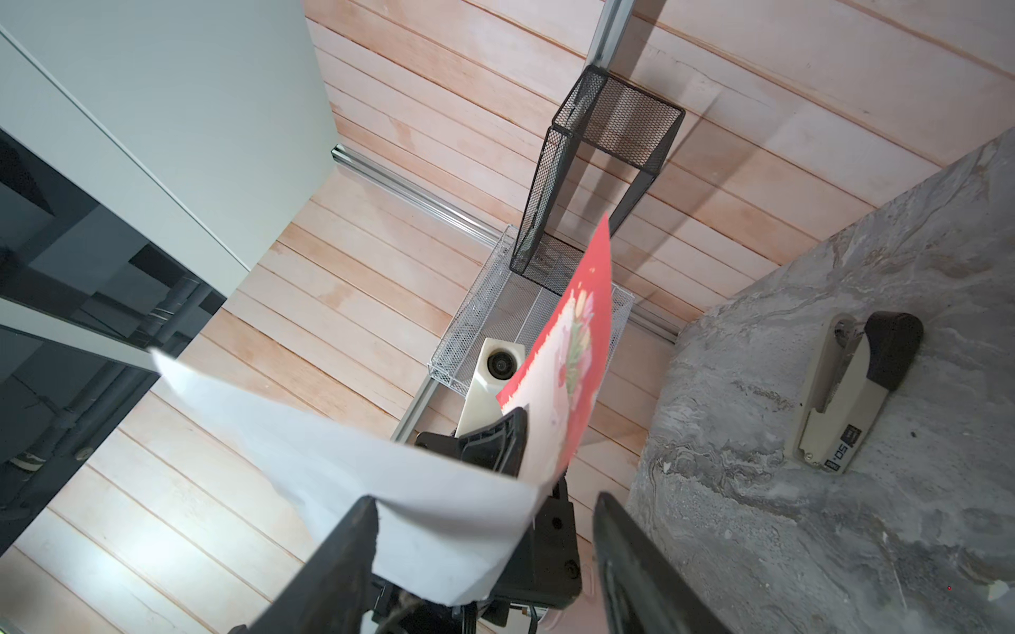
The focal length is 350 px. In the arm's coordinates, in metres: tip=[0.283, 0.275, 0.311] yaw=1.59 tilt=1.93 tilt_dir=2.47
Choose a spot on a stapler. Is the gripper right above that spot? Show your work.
Stapler: at (861, 360)
Spot straight below the gripper: below the image
Error right in the image ≈ 0.237 m
Error up in the image ≈ 0.209 m
Image right, in the arm's axes = (cos(yaw), sin(yaw)) = (cos(1.59), sin(1.59)) = (-0.019, 1.000)
Image up, in the arm's axes = (-sin(yaw), cos(yaw)) = (-1.000, -0.019)
Move = error right · image right + error up · image up = 0.237 · (-0.019, 1.000) + 0.209 · (-1.000, -0.019) = (-0.214, 0.233) m
Target = tip + move = (0.283, 0.275) + (-0.214, 0.233) = (0.069, 0.508) m
Length of the move = √((-0.214)² + 0.233²) = 0.316 m
Lined up (within 0.02 m)? 0.316 ≥ 0.02, so no
